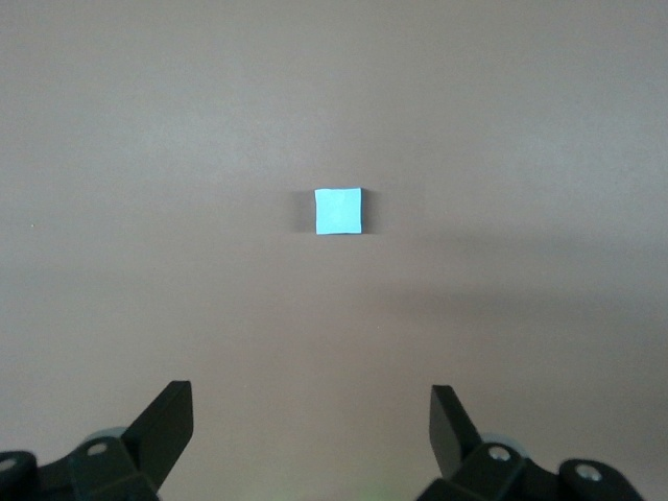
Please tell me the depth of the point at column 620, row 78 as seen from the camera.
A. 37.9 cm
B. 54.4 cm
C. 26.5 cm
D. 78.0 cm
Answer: B
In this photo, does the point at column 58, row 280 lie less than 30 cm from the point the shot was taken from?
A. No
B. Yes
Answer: A
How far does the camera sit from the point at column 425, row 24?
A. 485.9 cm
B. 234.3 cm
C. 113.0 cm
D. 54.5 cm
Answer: D
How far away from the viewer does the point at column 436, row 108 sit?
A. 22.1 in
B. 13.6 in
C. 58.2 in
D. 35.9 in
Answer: A
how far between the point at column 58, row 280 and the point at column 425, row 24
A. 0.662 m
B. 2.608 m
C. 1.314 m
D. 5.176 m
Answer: A
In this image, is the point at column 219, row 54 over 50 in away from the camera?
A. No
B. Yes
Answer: A
